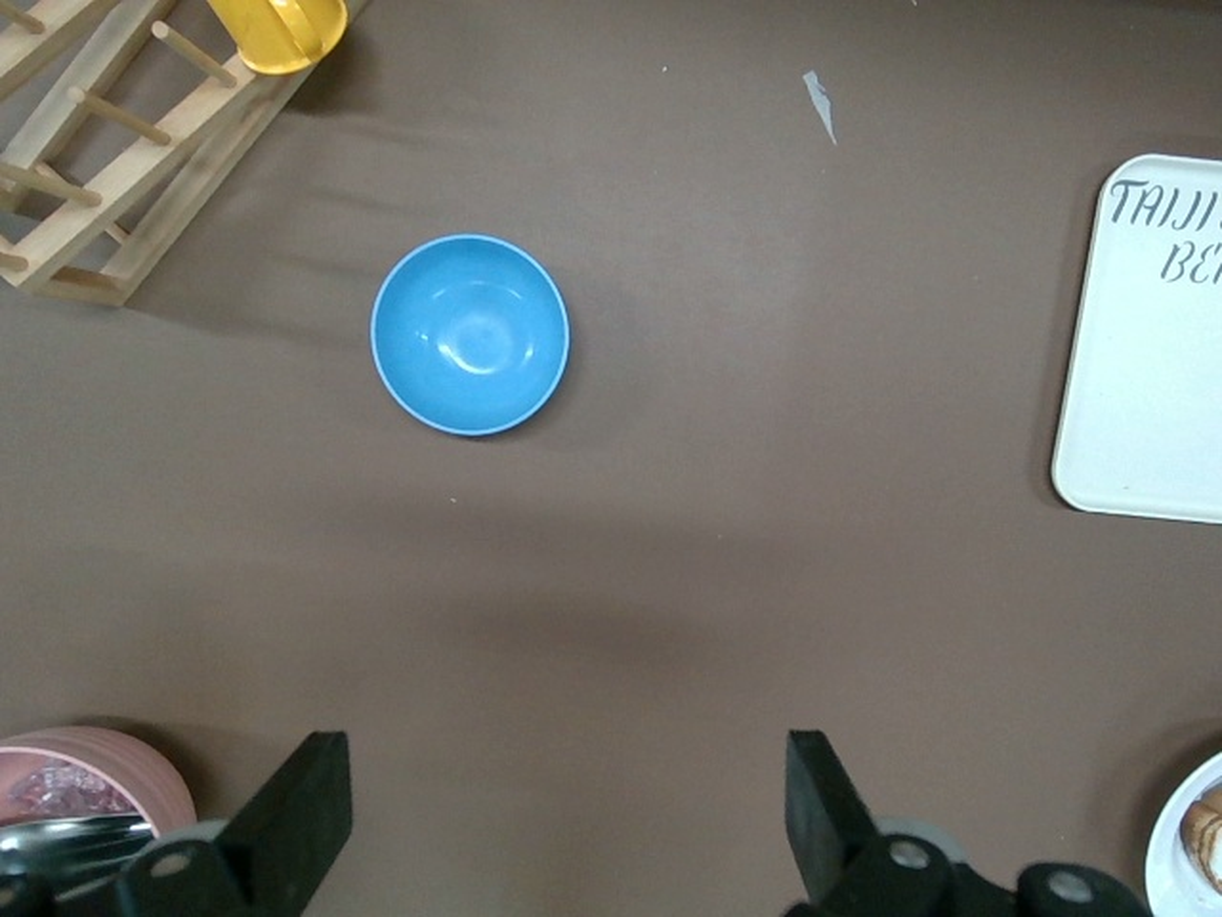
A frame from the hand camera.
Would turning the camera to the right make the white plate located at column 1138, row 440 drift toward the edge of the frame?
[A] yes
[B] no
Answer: B
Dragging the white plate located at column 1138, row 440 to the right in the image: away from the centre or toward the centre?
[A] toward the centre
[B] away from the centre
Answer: B
